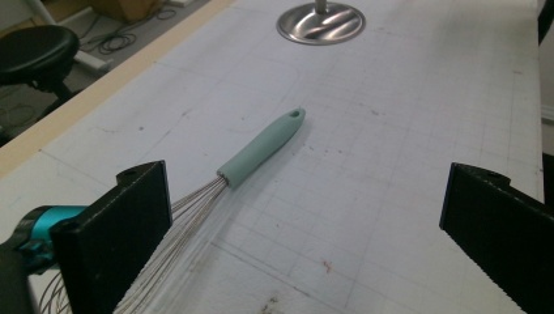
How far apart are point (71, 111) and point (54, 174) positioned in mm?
114

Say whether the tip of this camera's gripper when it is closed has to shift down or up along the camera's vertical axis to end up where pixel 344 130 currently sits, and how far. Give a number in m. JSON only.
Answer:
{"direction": "up", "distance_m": 0.037}

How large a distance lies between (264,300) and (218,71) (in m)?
0.317

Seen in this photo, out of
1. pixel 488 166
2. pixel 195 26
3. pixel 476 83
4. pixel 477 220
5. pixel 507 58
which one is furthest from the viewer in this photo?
pixel 195 26

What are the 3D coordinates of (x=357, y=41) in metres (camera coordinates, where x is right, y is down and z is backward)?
(0.123, -0.178, -0.434)

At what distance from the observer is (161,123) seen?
0.352 meters

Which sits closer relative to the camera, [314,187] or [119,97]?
[314,187]

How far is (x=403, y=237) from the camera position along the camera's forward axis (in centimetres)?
23.6

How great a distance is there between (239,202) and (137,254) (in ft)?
0.635

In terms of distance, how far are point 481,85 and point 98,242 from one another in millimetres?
421

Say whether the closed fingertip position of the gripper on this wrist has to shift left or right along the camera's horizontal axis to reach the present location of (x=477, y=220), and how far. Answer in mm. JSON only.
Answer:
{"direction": "right", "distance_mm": 44}

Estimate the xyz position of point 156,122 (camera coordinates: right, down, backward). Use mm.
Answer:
(-151, -43, -354)

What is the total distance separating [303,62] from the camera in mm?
411

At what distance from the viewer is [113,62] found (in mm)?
1722

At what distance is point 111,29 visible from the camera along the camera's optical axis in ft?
6.604

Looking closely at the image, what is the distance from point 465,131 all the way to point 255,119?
0.763 feet

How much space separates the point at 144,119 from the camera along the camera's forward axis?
359 millimetres

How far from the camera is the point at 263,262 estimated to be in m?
0.233

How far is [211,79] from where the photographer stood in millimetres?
403

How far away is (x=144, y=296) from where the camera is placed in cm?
22.3

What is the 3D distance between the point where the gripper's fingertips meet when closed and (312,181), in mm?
168

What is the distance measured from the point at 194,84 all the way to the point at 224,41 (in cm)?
11.7

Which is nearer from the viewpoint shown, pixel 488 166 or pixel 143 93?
pixel 488 166

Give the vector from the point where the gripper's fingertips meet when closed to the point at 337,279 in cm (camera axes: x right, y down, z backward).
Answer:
(3.7, 8.7, -10.6)

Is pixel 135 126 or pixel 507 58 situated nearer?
pixel 135 126

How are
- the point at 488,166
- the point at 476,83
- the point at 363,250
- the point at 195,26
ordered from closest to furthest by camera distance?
the point at 363,250, the point at 488,166, the point at 476,83, the point at 195,26

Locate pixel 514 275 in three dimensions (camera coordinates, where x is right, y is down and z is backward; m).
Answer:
(0.055, 0.027, -0.065)
